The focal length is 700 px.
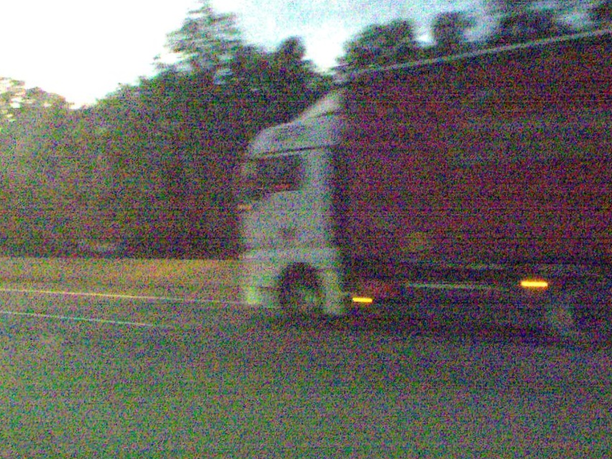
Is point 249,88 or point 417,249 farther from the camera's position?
point 249,88

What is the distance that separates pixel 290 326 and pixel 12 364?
4.33 m

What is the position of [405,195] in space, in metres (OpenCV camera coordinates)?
(1.51, -0.49, 10.56)

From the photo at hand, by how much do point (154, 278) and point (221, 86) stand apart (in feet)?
107

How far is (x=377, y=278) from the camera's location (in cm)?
1099

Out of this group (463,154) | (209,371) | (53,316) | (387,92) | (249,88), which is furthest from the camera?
(249,88)

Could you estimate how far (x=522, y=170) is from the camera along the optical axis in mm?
9321

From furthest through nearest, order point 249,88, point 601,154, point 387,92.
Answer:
point 249,88, point 387,92, point 601,154

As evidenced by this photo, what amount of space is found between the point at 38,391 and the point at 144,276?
17.9 m

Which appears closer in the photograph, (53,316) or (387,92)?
(387,92)

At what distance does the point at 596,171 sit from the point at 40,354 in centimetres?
750

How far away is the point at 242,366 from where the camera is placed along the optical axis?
27.2 ft

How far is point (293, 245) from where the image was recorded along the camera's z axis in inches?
481

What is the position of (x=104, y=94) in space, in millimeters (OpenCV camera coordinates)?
(-19505, -12666, 72438)

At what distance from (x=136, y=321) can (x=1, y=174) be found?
53.7 meters

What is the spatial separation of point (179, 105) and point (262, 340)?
4703 centimetres

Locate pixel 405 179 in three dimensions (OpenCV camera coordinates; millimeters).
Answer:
(1513, -730, 10561)

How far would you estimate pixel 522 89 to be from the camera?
30.6 feet

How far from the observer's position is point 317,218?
11800 millimetres

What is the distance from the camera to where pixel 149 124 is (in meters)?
64.1

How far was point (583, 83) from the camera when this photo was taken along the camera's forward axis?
28.8 feet

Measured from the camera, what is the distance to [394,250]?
11.2m

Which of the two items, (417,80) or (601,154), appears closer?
(601,154)
